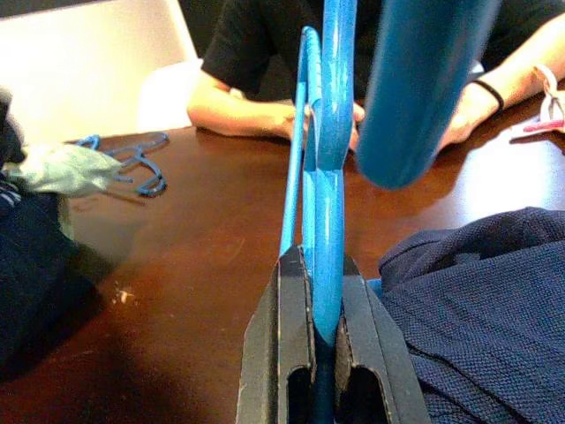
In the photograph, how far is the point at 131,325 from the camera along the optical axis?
1.002 feet

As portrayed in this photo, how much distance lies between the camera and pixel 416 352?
0.10 meters

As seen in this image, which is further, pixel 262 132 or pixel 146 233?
pixel 262 132

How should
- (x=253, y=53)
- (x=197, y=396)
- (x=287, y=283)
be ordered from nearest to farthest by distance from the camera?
1. (x=287, y=283)
2. (x=197, y=396)
3. (x=253, y=53)

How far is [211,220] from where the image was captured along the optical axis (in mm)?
407

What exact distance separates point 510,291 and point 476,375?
0.04m

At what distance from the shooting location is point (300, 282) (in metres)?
0.08

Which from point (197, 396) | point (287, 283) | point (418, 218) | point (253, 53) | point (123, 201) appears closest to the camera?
point (287, 283)

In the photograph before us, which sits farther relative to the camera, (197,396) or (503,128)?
(503,128)

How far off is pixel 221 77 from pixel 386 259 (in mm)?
584

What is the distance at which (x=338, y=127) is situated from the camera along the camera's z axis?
75 millimetres

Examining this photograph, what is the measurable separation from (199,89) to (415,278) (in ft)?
2.01

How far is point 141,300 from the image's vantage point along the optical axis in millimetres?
329

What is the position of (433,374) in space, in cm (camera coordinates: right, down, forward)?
(4.0, 4.5, 9.4)

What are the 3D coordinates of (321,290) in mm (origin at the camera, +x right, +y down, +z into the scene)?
(8, 17, 74)

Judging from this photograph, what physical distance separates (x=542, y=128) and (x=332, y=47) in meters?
0.43

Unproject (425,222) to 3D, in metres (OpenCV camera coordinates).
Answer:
(0.128, 0.015, 0.323)

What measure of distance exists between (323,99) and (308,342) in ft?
0.16

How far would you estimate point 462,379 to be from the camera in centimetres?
9.0

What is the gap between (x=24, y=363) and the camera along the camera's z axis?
29.7 centimetres

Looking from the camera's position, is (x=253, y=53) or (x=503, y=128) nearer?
(x=503, y=128)

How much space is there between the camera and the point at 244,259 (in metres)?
0.34

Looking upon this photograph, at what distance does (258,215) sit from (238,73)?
391mm
